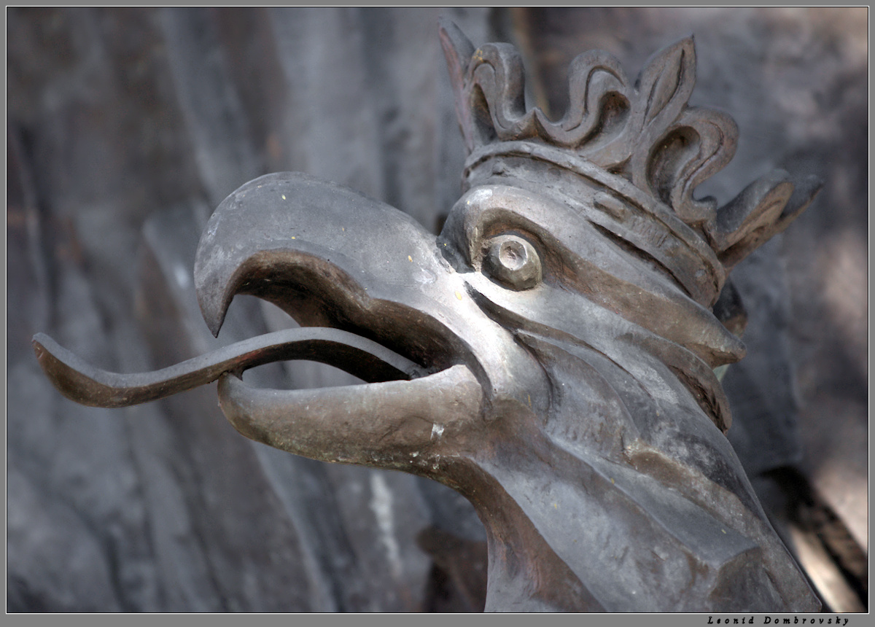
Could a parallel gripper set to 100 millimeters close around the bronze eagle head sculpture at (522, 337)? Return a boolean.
false

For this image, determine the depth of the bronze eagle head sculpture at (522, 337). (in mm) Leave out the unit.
693

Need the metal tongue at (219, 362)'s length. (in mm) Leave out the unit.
201

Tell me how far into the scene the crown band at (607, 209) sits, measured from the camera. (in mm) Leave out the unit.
722

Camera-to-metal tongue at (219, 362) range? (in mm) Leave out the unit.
671

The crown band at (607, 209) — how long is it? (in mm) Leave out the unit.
162

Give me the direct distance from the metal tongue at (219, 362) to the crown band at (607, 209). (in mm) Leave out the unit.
239

